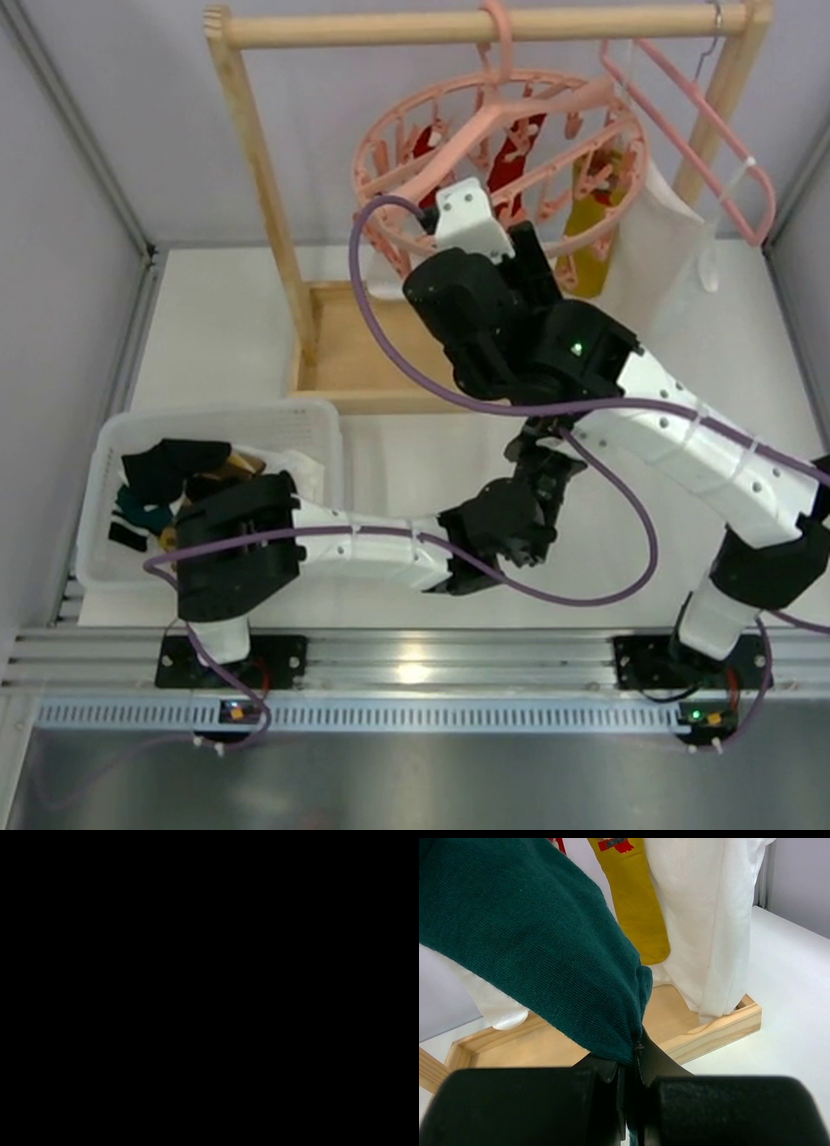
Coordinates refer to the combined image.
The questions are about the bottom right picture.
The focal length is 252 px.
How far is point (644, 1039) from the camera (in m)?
0.109
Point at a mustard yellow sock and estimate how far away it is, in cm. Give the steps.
Position in the image: (631, 902)
Edges: (613, 904), (654, 889)
Size in the image = √((654 - 613)² + (904 - 889)²) = 44 px
True size ≈ 6.8 cm
Distance from the camera = focal length · true size / size in the image = 252 · 6.8 / 44 = 38.9 cm
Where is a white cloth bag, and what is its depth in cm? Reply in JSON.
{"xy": [708, 915], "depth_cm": 32.0}
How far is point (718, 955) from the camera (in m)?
0.302
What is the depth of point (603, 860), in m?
0.350
